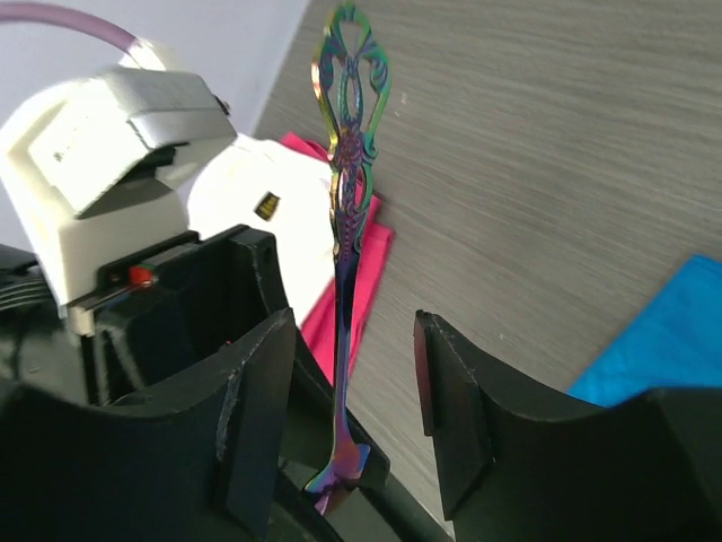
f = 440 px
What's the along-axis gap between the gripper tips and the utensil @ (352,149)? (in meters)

About 0.016 meters

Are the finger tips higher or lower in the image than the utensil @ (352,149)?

Lower

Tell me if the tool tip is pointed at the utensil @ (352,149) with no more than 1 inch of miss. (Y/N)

N

